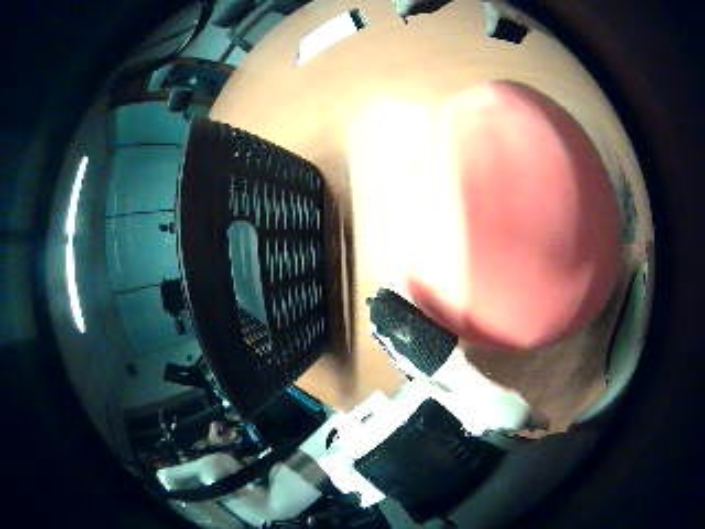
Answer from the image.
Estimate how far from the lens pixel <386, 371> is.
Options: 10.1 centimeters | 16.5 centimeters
16.5 centimeters
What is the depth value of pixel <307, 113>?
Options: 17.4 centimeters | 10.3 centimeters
17.4 centimeters
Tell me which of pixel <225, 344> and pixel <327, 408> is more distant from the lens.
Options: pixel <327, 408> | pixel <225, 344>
pixel <327, 408>
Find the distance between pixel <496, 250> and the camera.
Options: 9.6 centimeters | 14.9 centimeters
9.6 centimeters
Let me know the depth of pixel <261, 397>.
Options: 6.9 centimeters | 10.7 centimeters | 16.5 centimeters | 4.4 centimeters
10.7 centimeters
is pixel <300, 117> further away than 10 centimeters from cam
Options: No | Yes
Yes
